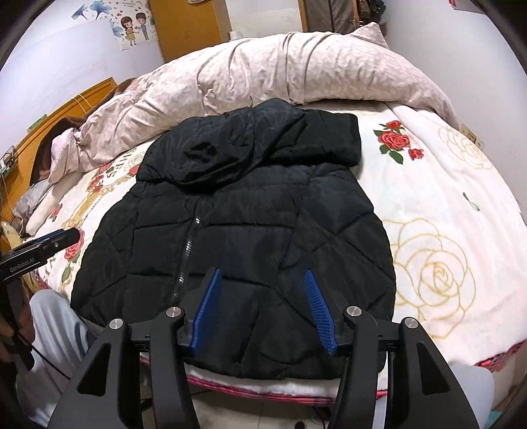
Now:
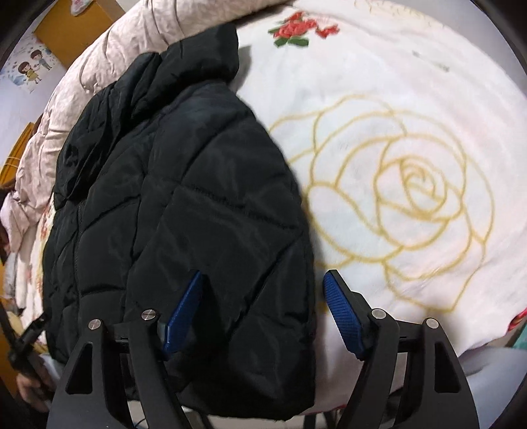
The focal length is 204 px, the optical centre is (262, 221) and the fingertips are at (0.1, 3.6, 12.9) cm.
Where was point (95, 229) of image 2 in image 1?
[231, 231]
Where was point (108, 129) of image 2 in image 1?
[251, 154]
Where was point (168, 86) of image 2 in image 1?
[314, 154]
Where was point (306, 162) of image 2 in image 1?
[393, 250]
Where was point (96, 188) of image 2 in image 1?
[233, 198]
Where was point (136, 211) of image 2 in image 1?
[288, 237]
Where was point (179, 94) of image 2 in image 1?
[319, 164]
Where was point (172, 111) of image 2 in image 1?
[318, 176]
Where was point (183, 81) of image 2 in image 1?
[325, 156]
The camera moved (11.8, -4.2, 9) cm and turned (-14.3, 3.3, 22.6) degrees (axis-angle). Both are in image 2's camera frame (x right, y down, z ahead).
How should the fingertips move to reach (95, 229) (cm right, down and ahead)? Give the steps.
Match in image 1: (231, 231)
Lens distortion: too large to triangulate
Depth by eye ≈ 15.8 cm
Right of the camera ≈ -17.3 cm
Down from the camera ≈ 0.8 cm
Offset = (right, down, depth) - fingertips = (-17.3, 0.8, 15.8) - (0.1, 3.6, 12.9) = (-17.4, -2.8, 2.9) cm
Between the fingers? no
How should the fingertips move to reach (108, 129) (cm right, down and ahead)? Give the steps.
Match in image 1: (251, 154)
Lens distortion: too large to triangulate
Depth by eye ≈ 19.1 cm
Right of the camera ≈ -20.4 cm
Down from the camera ≈ -12.1 cm
Offset = (right, down, depth) - fingertips = (-20.4, -12.1, 19.1) - (0.1, 3.6, 12.9) = (-20.5, -15.7, 6.2) cm
Between the fingers? no
